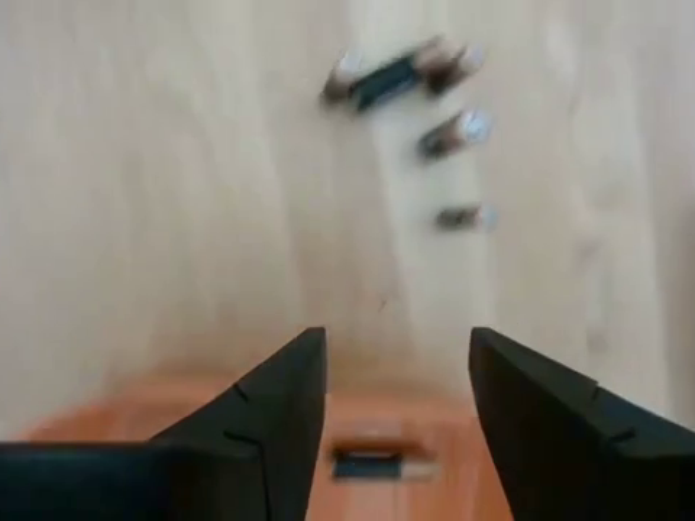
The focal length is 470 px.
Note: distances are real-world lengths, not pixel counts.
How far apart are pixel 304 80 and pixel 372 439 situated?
0.549 feet

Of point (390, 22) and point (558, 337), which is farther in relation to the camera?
point (558, 337)

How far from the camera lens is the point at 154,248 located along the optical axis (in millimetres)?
201

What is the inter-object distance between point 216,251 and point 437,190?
0.104 metres

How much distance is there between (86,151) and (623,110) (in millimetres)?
250

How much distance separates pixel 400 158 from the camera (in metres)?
0.213

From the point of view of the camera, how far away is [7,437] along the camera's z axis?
0.198 m

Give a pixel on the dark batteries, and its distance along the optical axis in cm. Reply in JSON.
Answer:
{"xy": [387, 83], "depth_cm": 19.9}

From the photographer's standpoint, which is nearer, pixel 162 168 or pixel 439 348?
pixel 162 168

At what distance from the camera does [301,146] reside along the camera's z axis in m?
0.207

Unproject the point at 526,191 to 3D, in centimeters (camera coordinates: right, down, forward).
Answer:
(8.7, -3.3, 22.4)

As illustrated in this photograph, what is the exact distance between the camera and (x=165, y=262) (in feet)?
0.663

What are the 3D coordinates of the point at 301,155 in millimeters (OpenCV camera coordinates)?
(-20, -46, 207)

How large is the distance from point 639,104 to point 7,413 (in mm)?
324

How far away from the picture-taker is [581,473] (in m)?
0.062

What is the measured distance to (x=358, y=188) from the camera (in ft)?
0.695

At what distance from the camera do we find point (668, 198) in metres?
0.236
